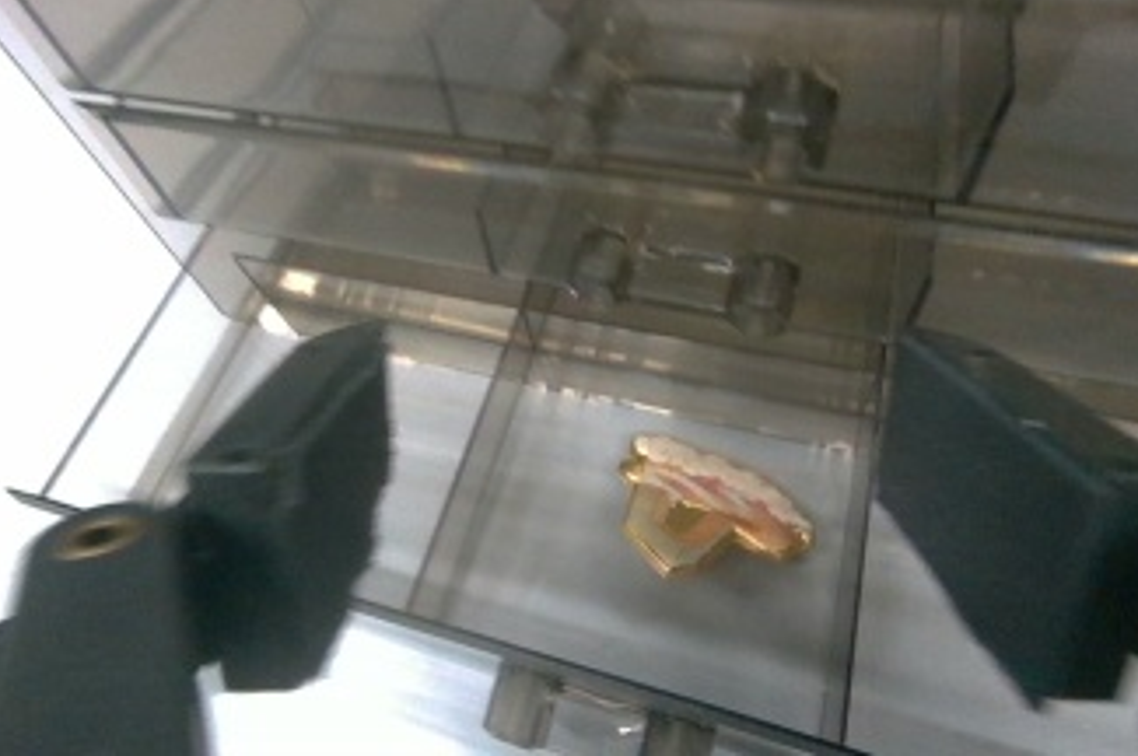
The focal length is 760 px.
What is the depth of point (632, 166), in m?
0.110
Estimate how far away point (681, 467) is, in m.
0.150
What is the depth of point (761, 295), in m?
0.114
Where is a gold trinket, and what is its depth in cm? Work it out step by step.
Location: (705, 505)
Edges: (630, 507), (787, 497)
Size in the image = √((787 - 630)² + (507 - 497)²) = 157 px
True size ≈ 3.0 cm
Distance from the camera = focal length × true size / size in the image = 760 × 3.0 / 157 = 14.5 cm
